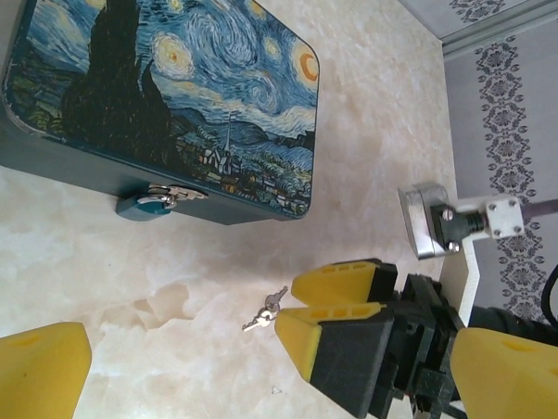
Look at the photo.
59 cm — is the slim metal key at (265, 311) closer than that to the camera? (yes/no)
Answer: Yes.
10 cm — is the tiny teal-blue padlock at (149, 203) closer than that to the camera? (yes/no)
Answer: No.
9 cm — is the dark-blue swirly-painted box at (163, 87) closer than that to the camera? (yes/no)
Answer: No.
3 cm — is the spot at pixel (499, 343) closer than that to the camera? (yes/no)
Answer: No.
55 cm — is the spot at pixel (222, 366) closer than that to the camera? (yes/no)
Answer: Yes.
